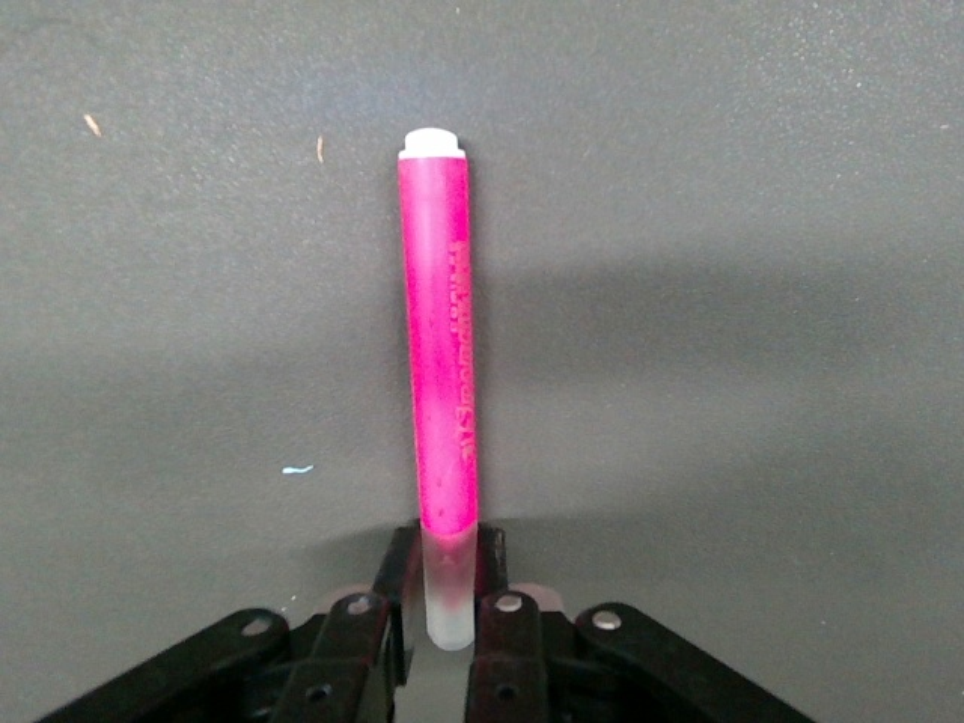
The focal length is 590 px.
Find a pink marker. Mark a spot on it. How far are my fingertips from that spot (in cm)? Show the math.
Where the fingertips would meet: pixel (450, 588), depth ~ 16.4 cm
Pink marker: pixel (433, 166), depth ~ 13.2 cm
Ahead = object depth - fingertip depth = 13.2 - 16.4 = -3.2 cm
Right of the fingertips ~ -0.2 cm
Down from the fingertips ~ -10.8 cm
Straight-line distance = sqrt(ahead**2 + right**2 + down**2) = sqrt((-3.2)**2 + (-0.2)**2 + (-10.8)**2) = 11.3 cm
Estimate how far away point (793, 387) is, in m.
0.157
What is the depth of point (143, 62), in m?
0.138
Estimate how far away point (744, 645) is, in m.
0.176
